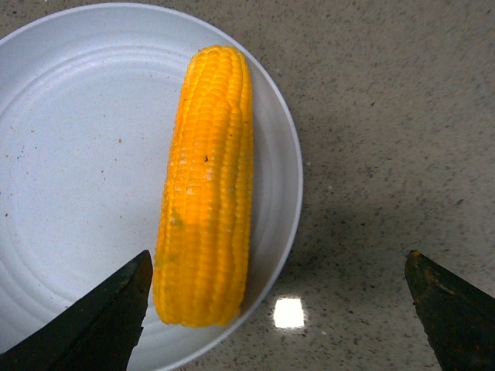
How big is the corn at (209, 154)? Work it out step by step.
Actual span ~ 14.8 cm
Edge pixels: (195, 326), (219, 46)
Span in pixels = sqrt((219 - 195)**2 + (326 - 46)**2) = 281 px
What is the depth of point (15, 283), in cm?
18.4
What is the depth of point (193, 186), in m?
0.151
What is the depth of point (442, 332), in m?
0.084
